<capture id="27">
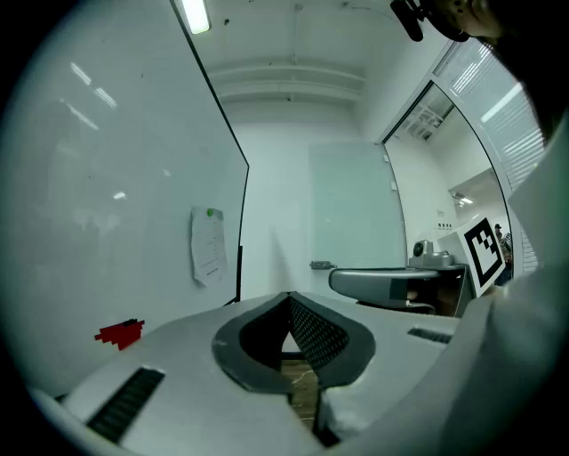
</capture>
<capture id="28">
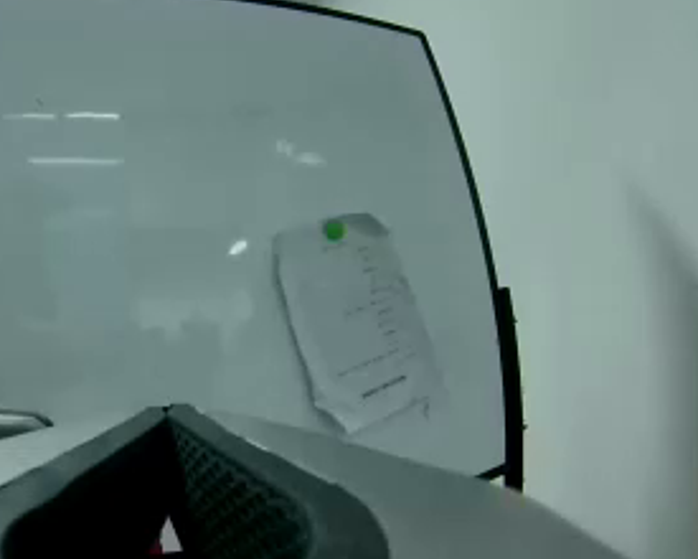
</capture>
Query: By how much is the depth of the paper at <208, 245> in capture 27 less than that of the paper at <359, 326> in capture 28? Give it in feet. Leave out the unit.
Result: 0.3
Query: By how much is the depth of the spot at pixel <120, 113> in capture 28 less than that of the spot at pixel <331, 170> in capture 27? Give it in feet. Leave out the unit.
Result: 3.0
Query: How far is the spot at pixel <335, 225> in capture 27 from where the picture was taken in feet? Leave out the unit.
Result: 4.1
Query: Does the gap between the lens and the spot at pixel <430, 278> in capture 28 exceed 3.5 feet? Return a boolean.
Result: false
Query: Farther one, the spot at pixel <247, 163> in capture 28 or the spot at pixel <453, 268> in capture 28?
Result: spot at pixel <453, 268> in capture 28
